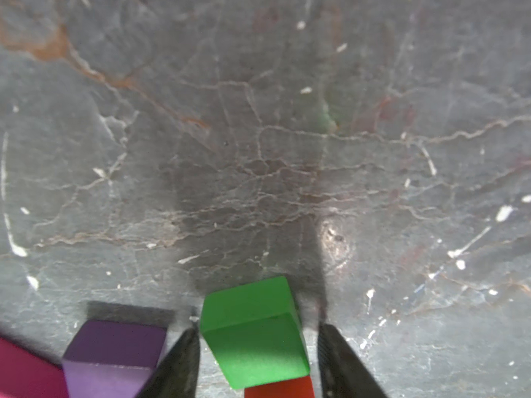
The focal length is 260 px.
| the green square block span across | 1.1 inches |
| depth at the green square block | 3.0 inches |
